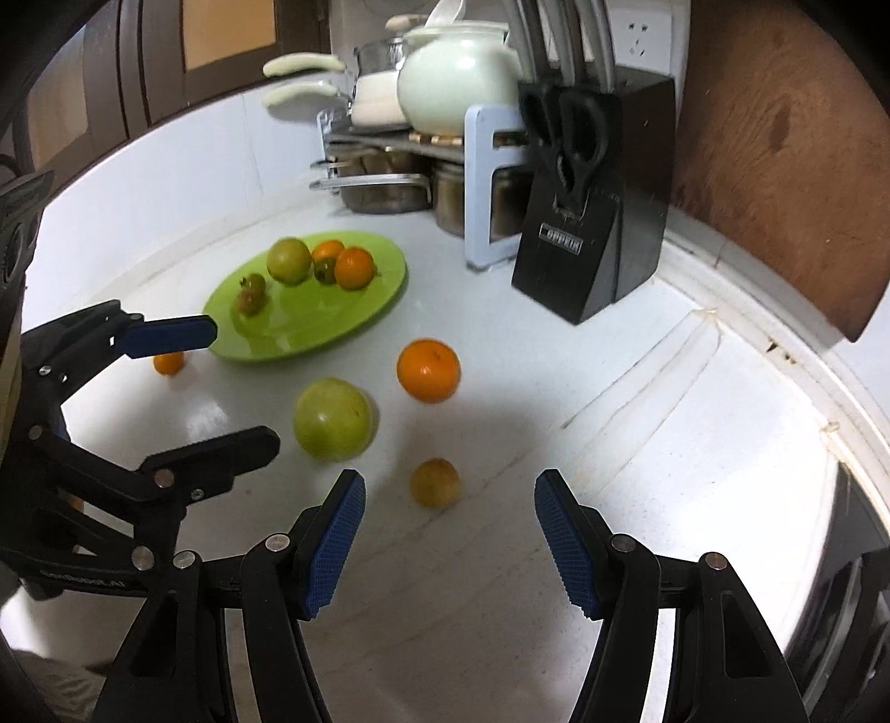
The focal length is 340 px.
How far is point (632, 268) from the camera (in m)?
0.280
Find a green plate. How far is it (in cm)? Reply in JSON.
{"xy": [361, 301], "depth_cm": 28.6}
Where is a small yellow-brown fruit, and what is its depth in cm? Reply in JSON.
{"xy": [435, 481], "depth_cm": 17.0}
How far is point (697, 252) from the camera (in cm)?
30.0
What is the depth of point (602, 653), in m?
0.043
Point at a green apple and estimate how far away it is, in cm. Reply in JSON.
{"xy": [334, 419], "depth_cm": 17.6}
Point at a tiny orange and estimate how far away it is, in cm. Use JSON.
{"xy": [167, 361], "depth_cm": 23.9}
